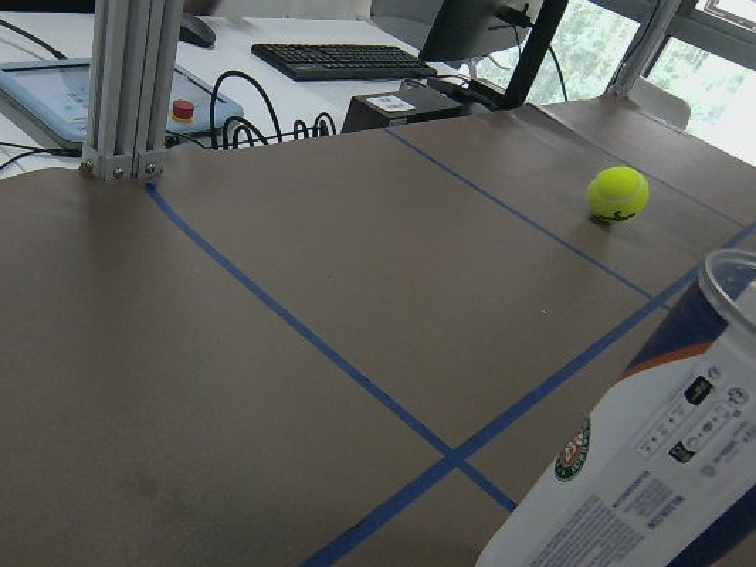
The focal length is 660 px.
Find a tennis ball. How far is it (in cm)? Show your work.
Position in the image: (619, 190)
Endpoints: (618, 166), (618, 220)
Apparent size = 220 − 166 = 54 px
Real size ≈ 6.5 cm
Depth = focal length × real size / apparent size = 660 × 6.5 / 54 = 79.4 cm
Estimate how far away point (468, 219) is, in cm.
72.1
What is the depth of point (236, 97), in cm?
108.4
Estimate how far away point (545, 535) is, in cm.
28.9
